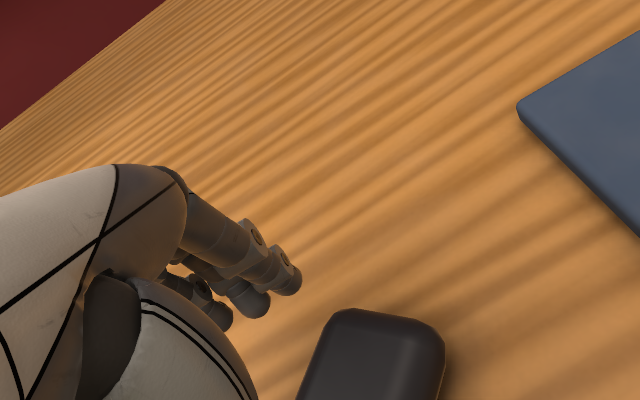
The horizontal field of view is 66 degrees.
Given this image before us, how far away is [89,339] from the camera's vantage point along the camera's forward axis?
75mm

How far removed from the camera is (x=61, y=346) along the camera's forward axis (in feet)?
0.223

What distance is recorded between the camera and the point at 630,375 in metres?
0.183

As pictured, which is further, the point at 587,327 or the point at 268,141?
the point at 268,141

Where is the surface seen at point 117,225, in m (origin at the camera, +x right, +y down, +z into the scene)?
(-0.039, 0.005, 0.094)

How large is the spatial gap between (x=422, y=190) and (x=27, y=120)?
81.0 cm

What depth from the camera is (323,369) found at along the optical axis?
21.6 cm

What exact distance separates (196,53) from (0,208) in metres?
0.589

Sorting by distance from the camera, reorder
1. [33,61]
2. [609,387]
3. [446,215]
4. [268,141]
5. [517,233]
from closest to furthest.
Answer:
[609,387]
[517,233]
[446,215]
[268,141]
[33,61]

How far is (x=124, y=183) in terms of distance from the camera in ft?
0.354

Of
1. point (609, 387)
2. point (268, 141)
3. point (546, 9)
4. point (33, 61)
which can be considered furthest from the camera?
point (33, 61)

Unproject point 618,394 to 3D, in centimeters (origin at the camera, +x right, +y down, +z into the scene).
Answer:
(11.1, 7.2, 18.2)

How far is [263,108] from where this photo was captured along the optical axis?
1.479 feet

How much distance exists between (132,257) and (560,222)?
0.677 ft

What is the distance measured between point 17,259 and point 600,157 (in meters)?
0.235

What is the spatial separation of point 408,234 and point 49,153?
59.6 cm

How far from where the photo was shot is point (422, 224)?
27.6cm

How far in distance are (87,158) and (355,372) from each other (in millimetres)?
508

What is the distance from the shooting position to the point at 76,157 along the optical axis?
62.0 cm

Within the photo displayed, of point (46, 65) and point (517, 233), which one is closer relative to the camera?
point (517, 233)

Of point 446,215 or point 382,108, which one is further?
point 382,108

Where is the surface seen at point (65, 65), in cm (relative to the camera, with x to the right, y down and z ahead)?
(-67.2, -35.5, 129.6)

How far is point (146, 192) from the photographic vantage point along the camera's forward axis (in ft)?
0.364
